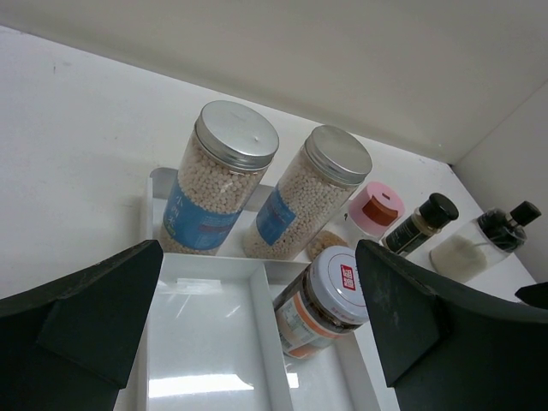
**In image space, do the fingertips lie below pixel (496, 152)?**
yes

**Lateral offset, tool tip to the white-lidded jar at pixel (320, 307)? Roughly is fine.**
right 4 centimetres

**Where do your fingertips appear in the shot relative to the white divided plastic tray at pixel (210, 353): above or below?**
above

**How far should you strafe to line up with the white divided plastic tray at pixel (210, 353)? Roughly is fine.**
left 4 centimetres

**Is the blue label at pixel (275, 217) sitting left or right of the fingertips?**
right

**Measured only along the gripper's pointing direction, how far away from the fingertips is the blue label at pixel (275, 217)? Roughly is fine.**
about 11 centimetres

